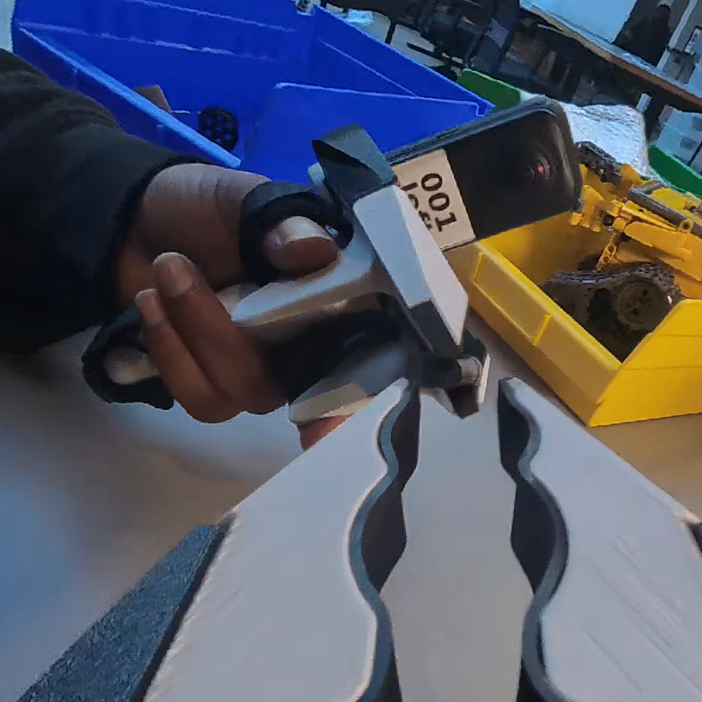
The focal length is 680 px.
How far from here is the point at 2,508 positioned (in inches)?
9.86

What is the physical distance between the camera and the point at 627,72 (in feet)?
10.423

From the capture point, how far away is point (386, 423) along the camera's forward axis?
11.7 centimetres

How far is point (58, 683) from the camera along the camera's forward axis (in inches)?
2.90

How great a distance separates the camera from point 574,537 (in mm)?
86

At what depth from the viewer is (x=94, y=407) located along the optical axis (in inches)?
12.14

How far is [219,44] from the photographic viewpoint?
0.650m

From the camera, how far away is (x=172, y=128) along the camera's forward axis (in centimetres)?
45.3
